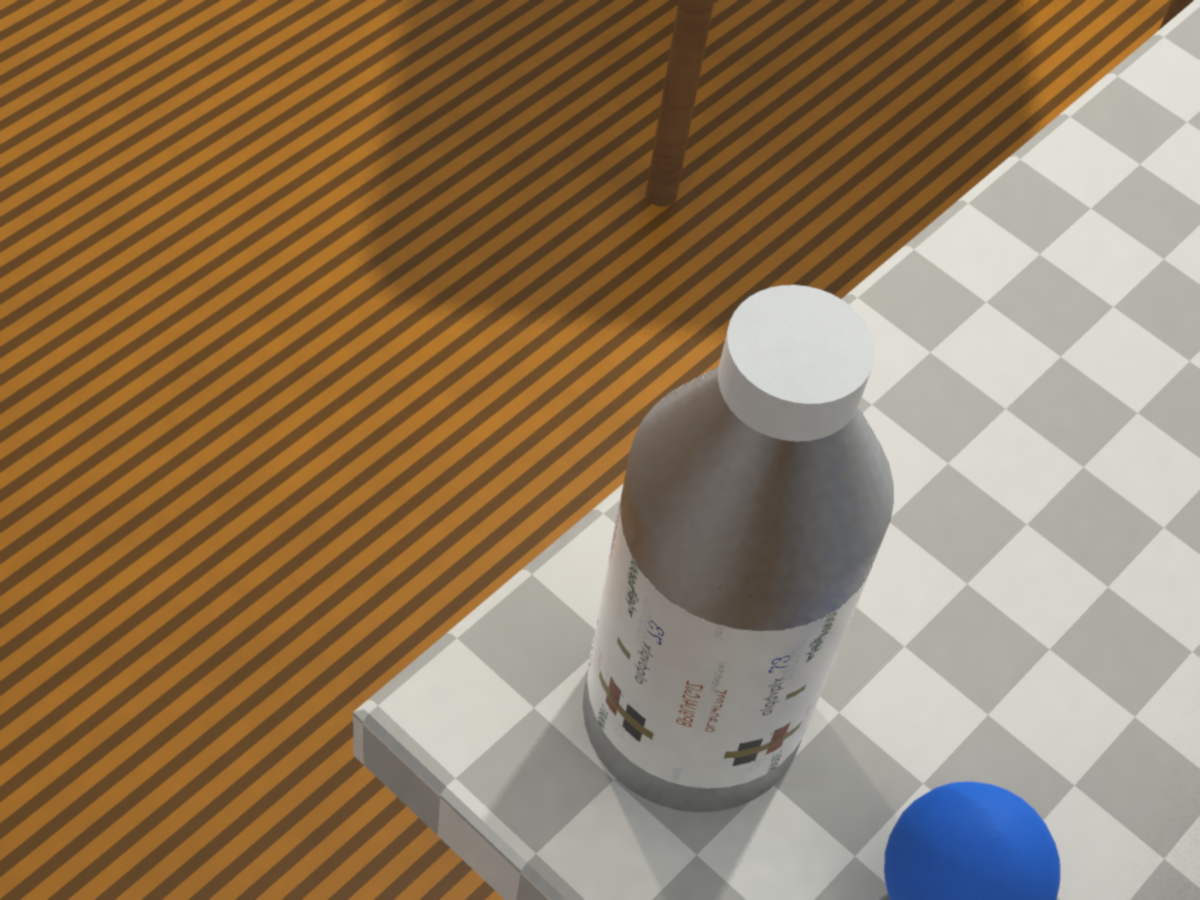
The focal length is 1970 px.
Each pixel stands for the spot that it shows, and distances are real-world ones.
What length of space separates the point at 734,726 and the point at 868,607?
94mm

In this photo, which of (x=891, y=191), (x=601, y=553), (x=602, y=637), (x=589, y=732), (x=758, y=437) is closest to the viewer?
(x=758, y=437)

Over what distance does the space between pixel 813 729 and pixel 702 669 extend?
0.089 metres

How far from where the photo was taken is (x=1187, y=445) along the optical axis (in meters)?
0.594

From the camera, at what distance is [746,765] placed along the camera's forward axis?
491mm

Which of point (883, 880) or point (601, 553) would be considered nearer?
point (883, 880)

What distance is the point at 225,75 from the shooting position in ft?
5.819

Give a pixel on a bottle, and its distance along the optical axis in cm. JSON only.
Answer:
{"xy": [738, 557], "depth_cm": 41.5}

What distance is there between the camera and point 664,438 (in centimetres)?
42.4

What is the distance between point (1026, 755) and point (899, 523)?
0.077 meters

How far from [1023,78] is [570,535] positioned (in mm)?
1429

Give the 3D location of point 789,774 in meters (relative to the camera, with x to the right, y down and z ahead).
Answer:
(0.050, 0.086, 0.519)

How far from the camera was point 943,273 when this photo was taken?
624 mm

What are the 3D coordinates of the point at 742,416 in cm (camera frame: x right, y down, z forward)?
(2.9, -0.7, 39.8)

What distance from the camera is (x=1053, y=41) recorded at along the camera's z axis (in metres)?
1.904

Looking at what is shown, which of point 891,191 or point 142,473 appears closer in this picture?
point 142,473

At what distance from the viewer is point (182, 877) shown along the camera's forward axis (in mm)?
1346

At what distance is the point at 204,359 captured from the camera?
1594 millimetres
